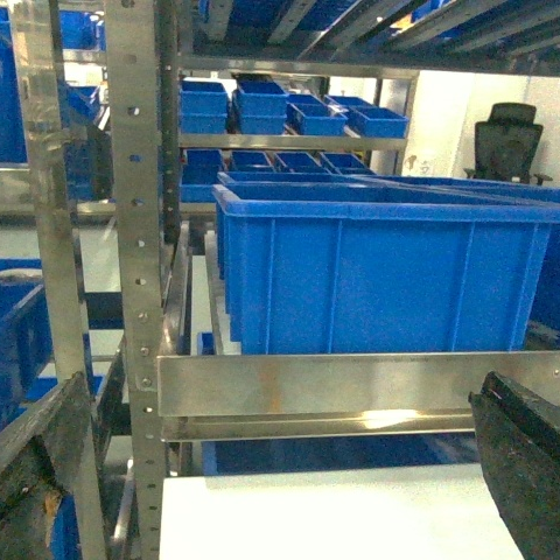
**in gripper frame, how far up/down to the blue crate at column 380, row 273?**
6.2 in down

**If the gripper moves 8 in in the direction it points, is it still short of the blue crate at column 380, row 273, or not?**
yes

